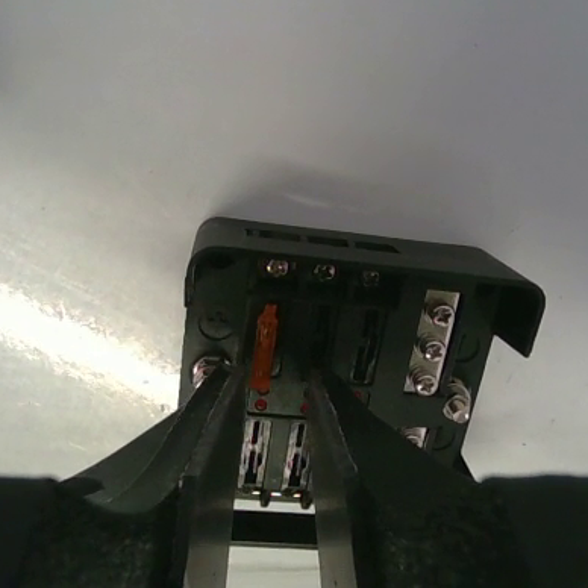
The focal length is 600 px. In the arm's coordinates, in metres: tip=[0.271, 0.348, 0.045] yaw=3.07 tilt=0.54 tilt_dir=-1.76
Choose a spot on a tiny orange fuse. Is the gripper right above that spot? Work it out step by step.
Tiny orange fuse: pixel (267, 334)
Where the gripper would land: (263, 370)
Offset right in the picture ≈ 0.000 m
Offset up in the picture ≈ 0.011 m
Picture right, in the arm's axes = (cos(yaw), sin(yaw)) = (cos(3.07), sin(3.07)) = (-0.997, 0.072)
Picture up, in the arm's axes = (-sin(yaw), cos(yaw)) = (-0.072, -0.997)
Move = offset right × picture right + offset up × picture up = 0.000 × (-0.997, 0.072) + 0.011 × (-0.072, -0.997) = (-0.001, -0.011) m
Target = tip + move = (0.271, 0.348) + (-0.001, -0.011) = (0.270, 0.337) m
Distance to move = √((-0.001)² + (-0.011)²) = 0.011 m
Lined up (within 0.02 m)? 0.011 < 0.02, so yes
